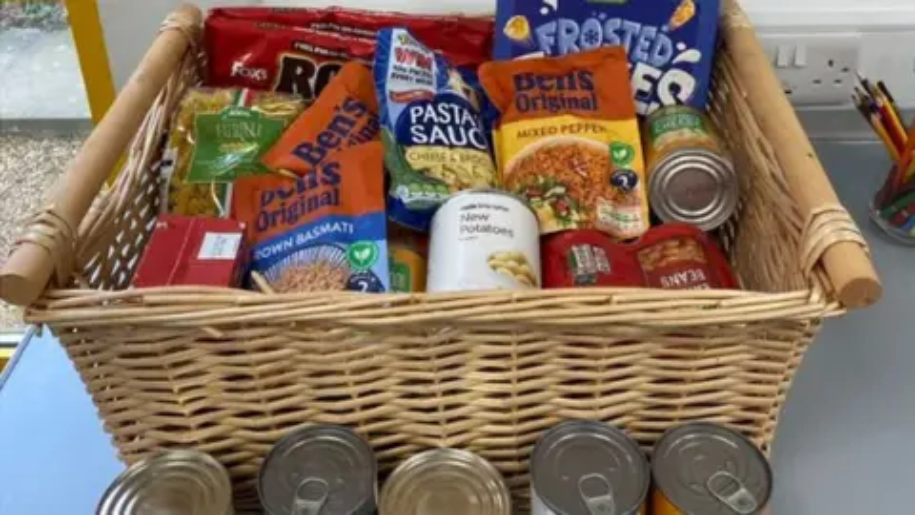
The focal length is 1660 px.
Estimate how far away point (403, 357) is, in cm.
112.0
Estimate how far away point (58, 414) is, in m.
1.329
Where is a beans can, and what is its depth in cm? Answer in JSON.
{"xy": [689, 168], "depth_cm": 130.9}
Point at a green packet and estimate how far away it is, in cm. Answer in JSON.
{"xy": [237, 132], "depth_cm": 134.7}
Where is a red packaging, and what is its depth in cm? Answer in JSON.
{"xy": [319, 50], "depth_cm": 140.7}
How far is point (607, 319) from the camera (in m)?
1.087
